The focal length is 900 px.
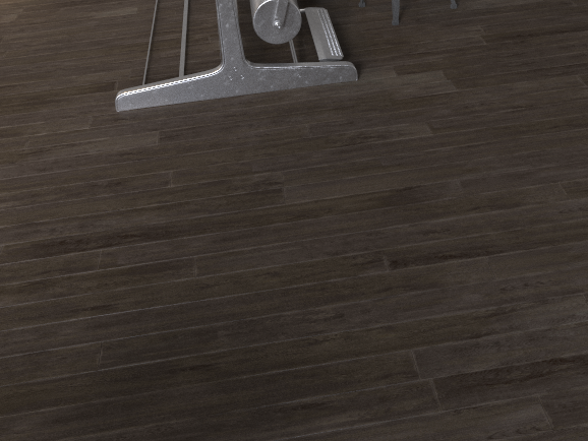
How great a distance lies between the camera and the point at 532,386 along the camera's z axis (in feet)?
6.93

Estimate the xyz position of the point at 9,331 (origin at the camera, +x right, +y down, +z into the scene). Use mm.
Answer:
(-752, 290, 2524)

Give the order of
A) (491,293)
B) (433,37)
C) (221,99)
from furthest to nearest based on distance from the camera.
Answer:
(433,37) > (221,99) > (491,293)

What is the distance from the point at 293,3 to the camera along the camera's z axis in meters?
3.57

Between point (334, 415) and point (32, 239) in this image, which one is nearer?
point (334, 415)

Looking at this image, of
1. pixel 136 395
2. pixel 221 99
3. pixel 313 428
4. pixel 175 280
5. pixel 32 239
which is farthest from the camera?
pixel 221 99

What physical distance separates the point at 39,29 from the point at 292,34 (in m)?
1.61

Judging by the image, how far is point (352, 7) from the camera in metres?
4.42

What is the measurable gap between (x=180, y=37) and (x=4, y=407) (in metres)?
2.41

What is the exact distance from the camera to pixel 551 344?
222 centimetres

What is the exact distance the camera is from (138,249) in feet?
9.16

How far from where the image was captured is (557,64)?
3591 mm

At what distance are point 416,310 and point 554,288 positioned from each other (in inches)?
14.9

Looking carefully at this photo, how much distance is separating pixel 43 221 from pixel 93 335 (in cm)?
67

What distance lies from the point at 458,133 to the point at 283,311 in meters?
1.10

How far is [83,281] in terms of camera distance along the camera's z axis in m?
2.68

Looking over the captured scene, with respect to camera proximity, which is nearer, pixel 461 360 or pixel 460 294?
pixel 461 360

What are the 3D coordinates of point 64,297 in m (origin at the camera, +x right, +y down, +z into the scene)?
(-0.64, 0.21, 2.63)

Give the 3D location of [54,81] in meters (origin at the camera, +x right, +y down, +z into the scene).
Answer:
(-1.04, -0.61, 3.99)

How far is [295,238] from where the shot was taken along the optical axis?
274 cm

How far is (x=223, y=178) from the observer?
310 cm

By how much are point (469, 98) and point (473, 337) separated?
139 centimetres

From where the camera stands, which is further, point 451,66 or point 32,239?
point 451,66
